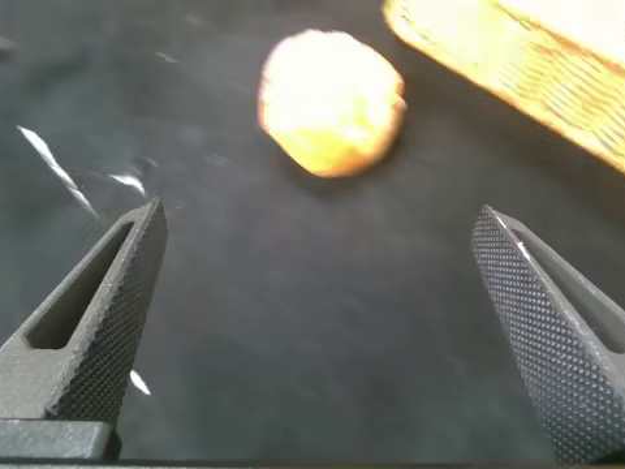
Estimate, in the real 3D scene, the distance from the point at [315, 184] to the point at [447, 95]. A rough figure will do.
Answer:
10cm
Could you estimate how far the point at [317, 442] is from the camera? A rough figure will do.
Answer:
22cm
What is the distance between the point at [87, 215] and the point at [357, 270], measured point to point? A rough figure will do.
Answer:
19cm
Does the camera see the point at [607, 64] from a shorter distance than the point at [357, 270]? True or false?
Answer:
true
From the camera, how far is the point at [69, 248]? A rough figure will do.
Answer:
28cm
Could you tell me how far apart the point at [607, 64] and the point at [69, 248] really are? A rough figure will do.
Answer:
32cm
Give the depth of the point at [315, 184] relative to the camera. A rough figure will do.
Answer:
26cm
